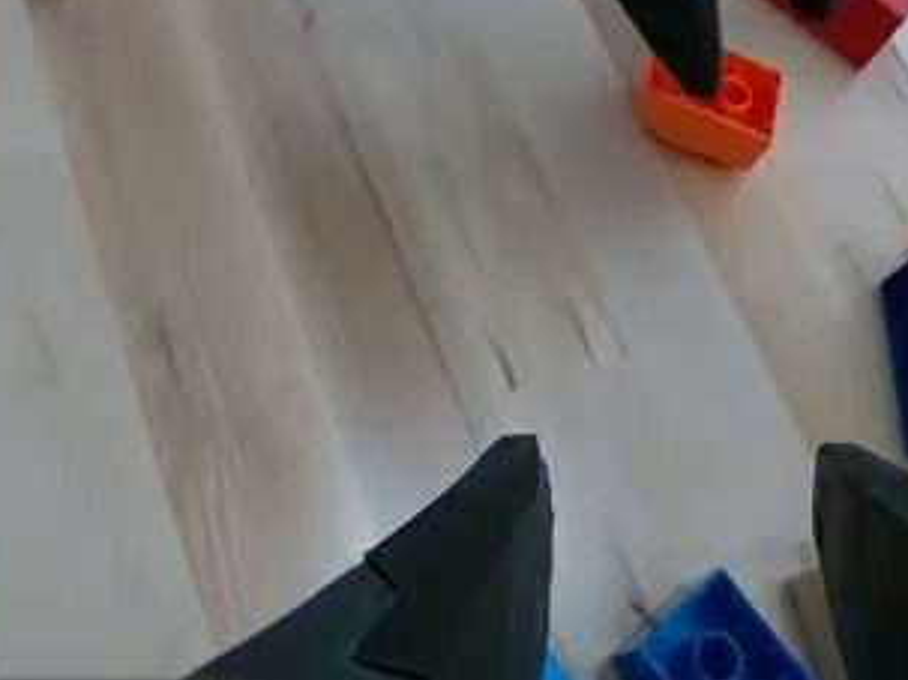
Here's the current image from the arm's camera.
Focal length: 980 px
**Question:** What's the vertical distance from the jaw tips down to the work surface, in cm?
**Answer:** I'd estimate 15.4 cm.

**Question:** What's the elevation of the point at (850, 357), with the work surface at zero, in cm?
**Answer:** It's 0.0 cm up.

